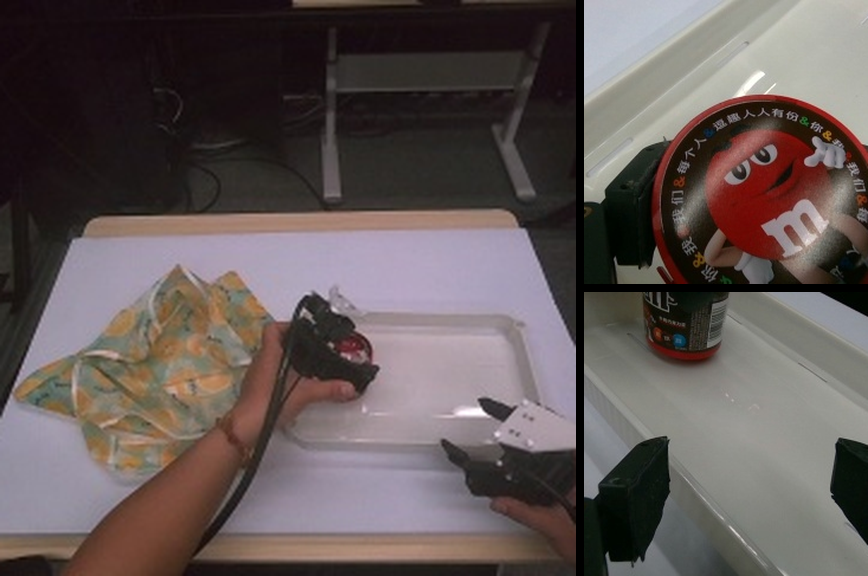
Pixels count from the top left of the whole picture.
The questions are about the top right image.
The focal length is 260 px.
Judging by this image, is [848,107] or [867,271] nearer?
[867,271]

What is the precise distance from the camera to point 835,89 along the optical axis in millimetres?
188

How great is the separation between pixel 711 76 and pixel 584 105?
8.8cm

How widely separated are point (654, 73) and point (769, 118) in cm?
11.1

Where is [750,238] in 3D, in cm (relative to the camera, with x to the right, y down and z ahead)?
(0.6, 2.5, 6.6)

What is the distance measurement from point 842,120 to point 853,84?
0.110 feet

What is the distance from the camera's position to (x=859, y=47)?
204 millimetres

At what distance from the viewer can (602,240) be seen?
57mm

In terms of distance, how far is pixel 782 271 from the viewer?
0.06 metres

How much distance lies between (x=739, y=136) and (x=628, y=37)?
0.18 metres

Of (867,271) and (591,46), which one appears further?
(591,46)

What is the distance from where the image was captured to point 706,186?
0.07m

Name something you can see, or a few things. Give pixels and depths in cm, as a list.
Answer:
- round candy tin (770, 192): 7.0 cm

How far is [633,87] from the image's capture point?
0.519 feet

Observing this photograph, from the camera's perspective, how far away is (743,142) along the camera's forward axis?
0.245 ft

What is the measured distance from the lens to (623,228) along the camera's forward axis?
0.229 feet

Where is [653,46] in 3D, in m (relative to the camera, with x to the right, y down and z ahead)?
(-0.058, -0.076, 0.206)

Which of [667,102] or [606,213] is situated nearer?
[606,213]
